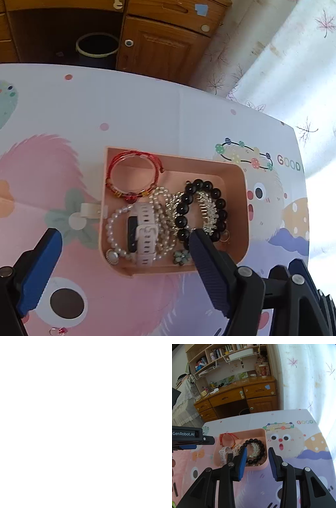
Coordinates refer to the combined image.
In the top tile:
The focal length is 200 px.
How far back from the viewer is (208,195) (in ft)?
0.876

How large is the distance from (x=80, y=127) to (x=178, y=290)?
0.251 metres

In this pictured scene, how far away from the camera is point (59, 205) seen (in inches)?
8.29

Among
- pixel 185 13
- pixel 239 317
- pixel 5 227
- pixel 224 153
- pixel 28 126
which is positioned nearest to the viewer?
pixel 239 317

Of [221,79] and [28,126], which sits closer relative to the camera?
[28,126]

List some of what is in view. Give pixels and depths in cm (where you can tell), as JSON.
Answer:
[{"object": "white-strapped watch", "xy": [146, 230], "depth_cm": 17.7}, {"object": "black bead bracelet", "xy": [200, 211]}, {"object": "tabletop", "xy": [132, 105], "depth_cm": 29.0}, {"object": "small red-and-silver trinket", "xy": [57, 332], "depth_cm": 15.3}, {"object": "pink tray", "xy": [238, 178], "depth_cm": 25.9}, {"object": "red cord bracelet", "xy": [132, 174]}]

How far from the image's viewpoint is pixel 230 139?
0.330 meters

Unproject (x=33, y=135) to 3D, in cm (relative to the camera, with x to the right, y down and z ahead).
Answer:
(-17.8, -4.7, 22.6)

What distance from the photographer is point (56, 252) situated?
9.4cm

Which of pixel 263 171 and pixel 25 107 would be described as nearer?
pixel 25 107

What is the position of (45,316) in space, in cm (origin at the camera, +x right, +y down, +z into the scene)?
(-13.3, 17.8, 15.7)

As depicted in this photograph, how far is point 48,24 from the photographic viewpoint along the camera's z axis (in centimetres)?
76.5

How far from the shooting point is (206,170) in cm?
27.3

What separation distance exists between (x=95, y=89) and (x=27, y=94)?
111 mm

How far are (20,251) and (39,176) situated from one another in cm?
9.7

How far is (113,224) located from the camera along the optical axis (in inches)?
8.70

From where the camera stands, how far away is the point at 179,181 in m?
0.270

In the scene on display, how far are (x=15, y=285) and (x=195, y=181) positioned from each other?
9.10 inches
